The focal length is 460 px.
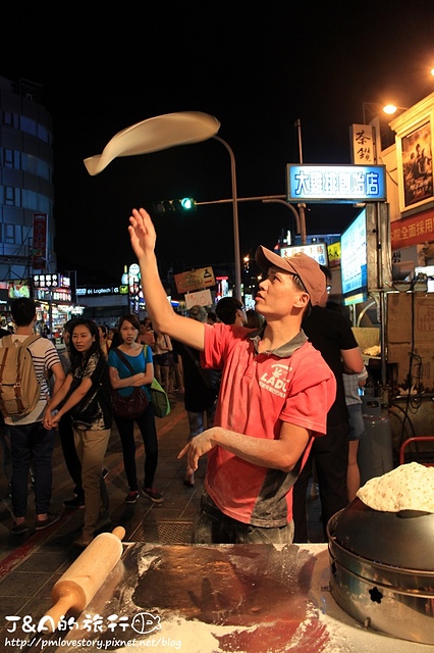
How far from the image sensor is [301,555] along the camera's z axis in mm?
1806

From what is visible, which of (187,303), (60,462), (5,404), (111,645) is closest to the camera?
(111,645)

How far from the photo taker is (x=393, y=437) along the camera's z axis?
6180 mm

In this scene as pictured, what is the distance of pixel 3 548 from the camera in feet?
15.1

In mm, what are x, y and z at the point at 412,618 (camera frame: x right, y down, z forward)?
(534, 800, 1273)

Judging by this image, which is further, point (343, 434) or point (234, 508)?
point (343, 434)

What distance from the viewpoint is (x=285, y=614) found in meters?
1.44

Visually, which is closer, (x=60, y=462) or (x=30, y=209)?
(x=60, y=462)

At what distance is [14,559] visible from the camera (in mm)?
4359

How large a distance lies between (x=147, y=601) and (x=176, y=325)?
4.19 ft

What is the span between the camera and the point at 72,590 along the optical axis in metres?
1.41

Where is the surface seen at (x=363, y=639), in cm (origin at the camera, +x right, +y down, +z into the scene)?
(42, 89, 132)

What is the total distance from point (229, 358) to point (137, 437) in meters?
7.11

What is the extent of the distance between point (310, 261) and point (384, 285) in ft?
12.7

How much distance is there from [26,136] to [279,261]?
59406 mm

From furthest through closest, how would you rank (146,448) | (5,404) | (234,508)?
(146,448) > (5,404) > (234,508)

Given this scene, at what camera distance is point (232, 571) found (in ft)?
5.57

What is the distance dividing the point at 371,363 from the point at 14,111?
189 ft

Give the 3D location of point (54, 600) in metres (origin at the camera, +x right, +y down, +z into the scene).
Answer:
(-0.50, 0.85, 1.44)

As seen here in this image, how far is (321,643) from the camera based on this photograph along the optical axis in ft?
4.33

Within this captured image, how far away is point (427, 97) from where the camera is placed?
11328 millimetres

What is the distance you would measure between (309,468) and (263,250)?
2.02 metres

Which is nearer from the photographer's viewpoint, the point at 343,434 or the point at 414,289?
the point at 343,434
